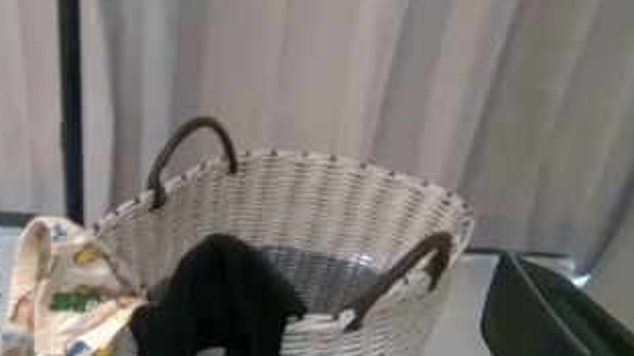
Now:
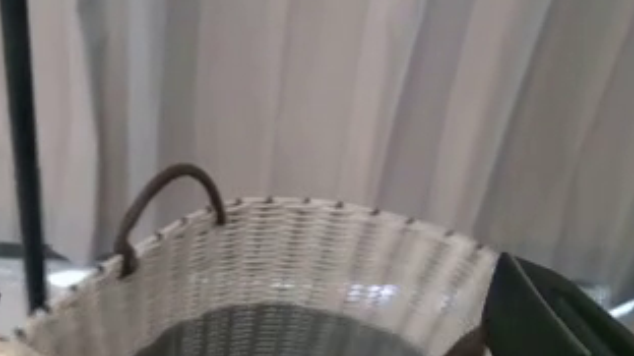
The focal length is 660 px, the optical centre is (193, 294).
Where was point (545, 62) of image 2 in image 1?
[516, 48]
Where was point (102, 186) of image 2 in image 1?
[117, 159]
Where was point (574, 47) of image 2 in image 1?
[541, 36]
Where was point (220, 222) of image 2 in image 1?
[232, 171]
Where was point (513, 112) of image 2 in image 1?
[487, 94]
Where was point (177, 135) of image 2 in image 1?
[186, 113]
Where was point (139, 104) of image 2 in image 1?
[152, 84]
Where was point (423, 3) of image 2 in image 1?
out of view
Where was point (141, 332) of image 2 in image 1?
[165, 262]
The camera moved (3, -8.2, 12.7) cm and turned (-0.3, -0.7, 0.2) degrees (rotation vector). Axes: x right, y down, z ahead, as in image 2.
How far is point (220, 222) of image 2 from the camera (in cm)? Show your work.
Same point in image 1: (232, 171)
Lens distortion: small
Without the rotation = (232, 171) rotated by (0.3, 0.7, -0.2) degrees = (240, 167)
Disparity in y = 167 - 222 = -55 px
Pixels from centre = 167 - 294 = -127 px
Depth = (focal length * move down - pixels from centre * move ahead) / disparity = (660 * (-8.2) - (-127) * 12.7) / (-55) = (-5412 - (-1612.9)) / (-55) = -3799.1 / (-55) = 69.1 cm
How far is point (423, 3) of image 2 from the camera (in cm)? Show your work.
Same point in image 1: out of view, so can't triangulate
Depth ~ 109.2 cm
